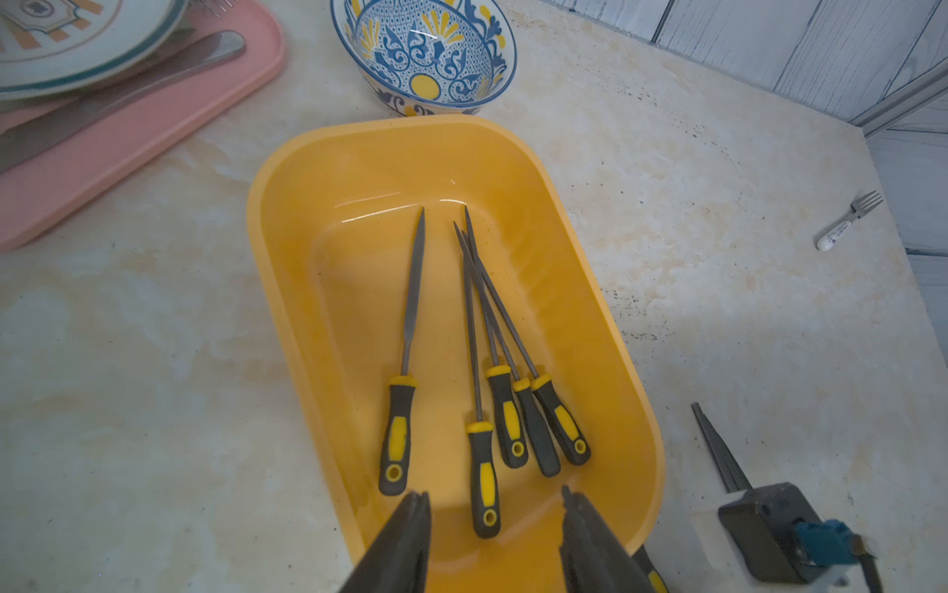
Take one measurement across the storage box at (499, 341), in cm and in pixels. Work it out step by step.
Real span: about 16.3 cm
Edge pixels: (302, 406), (607, 306)
Apparent span = sqrt((607 - 302)^2 + (406 - 306)^2) = 321 px
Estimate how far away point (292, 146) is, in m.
0.164
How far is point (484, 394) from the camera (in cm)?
22.4
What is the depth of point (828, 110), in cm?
53.9
